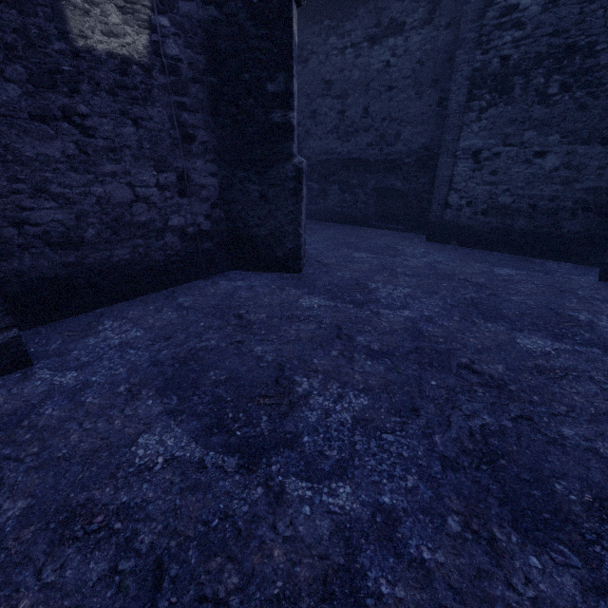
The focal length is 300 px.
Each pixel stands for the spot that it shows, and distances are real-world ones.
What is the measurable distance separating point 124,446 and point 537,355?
4739 mm

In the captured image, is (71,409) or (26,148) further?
(26,148)

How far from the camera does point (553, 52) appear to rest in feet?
21.3

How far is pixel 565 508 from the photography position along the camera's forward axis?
217cm

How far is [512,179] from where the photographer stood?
7.62 metres

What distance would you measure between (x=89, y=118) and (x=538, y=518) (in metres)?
6.71

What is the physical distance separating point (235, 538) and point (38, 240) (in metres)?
4.77

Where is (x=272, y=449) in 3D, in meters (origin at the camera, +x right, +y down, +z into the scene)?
(-0.27, 1.26, 2.62)

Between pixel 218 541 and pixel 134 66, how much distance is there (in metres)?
6.14

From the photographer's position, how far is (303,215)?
6445 millimetres

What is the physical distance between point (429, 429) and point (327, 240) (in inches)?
298

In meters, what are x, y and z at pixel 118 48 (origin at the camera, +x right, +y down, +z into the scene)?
(-2.70, -3.71, 4.43)

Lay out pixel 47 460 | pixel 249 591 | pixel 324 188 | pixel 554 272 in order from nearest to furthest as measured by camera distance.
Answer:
1. pixel 249 591
2. pixel 47 460
3. pixel 554 272
4. pixel 324 188

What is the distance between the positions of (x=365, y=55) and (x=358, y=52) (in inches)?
11.2

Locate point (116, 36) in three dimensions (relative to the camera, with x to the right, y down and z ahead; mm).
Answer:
(-2698, -3845, 4371)

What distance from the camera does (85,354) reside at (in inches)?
155

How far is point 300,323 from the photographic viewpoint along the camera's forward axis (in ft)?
15.4

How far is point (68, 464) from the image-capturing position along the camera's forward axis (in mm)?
2508

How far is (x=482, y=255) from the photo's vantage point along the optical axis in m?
8.10

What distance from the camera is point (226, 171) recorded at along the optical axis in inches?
241

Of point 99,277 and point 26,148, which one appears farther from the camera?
point 99,277

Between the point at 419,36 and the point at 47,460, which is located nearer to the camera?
the point at 47,460

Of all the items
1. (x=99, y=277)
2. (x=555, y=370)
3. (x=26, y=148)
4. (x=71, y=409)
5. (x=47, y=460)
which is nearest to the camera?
(x=47, y=460)
